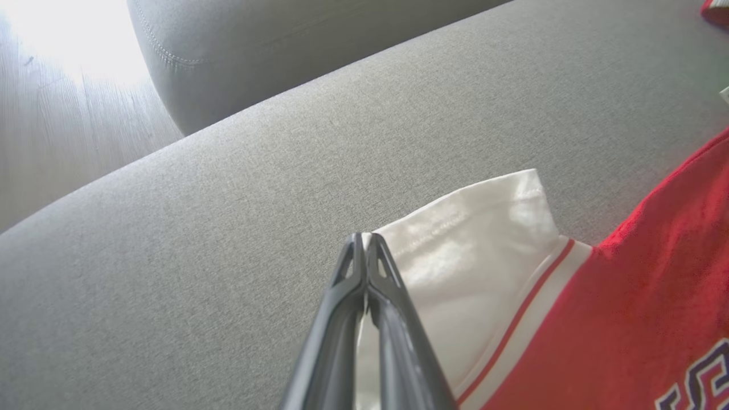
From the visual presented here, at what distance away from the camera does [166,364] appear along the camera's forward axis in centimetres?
15.5

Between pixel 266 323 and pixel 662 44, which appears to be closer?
pixel 266 323

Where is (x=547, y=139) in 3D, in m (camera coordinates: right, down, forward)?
(0.132, -0.056, 0.197)

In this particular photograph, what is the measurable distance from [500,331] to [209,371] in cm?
16.2

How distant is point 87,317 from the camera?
0.547 ft

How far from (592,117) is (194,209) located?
0.979ft

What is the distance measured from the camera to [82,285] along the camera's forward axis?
175mm

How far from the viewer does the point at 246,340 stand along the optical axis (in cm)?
15.8

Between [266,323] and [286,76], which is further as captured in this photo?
[286,76]

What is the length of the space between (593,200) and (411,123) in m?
0.134

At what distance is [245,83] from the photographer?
32.6cm

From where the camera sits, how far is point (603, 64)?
0.225m

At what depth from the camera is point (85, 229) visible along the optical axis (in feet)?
0.632

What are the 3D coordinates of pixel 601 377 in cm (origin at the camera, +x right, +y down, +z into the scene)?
(12.0, 8.2, 13.5)

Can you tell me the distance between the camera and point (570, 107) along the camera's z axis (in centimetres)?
20.8

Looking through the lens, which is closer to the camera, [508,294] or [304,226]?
[508,294]

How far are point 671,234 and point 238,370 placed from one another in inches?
10.63
